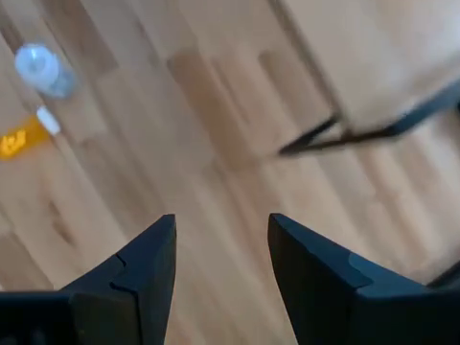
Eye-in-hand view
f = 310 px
From the tips of the fingers, how far is it to the orange bottle near (33, 133)? Give it in centimetres. Number only. 28.1
whats the distance gripper tips -> the white cap near (50, 123)
Give it in centimetres. Number only. 26.0
